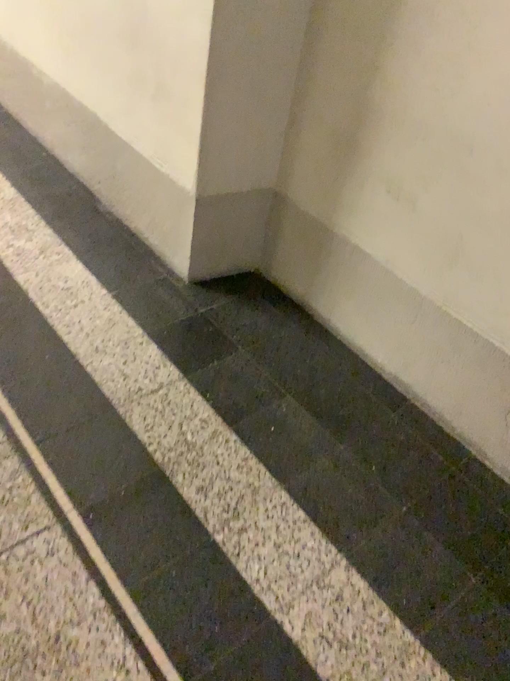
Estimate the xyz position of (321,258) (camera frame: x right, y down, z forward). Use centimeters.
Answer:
(20, -22, 167)

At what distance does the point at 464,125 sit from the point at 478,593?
98 cm

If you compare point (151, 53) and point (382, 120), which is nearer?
point (382, 120)

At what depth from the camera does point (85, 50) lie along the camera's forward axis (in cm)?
184

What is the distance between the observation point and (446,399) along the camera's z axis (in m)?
1.48

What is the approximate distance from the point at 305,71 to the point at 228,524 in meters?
1.14

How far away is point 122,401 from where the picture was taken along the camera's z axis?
1.41 m

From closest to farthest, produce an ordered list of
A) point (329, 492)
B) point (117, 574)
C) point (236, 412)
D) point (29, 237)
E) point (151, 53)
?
point (117, 574), point (329, 492), point (236, 412), point (151, 53), point (29, 237)

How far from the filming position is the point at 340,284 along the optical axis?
5.42 feet

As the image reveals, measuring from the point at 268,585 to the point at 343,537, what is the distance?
204mm

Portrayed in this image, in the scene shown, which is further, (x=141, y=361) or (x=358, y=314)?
(x=358, y=314)

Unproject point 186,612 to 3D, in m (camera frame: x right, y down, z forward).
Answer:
(-0.13, 0.53, 1.07)

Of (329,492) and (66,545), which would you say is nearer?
(66,545)

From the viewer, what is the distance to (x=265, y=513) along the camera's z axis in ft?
4.09

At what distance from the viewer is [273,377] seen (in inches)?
61.1

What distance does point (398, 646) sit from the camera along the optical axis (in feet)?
3.52

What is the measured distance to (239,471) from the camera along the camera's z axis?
132 centimetres

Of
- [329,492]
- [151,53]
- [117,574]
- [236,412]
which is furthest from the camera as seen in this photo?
[151,53]

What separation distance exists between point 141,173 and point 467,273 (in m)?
1.08

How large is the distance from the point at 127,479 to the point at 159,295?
0.65m

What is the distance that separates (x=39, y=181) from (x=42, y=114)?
0.33 m

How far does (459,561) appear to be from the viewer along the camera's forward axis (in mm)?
1229

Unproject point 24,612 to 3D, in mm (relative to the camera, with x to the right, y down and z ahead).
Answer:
(-417, 504, 1023)
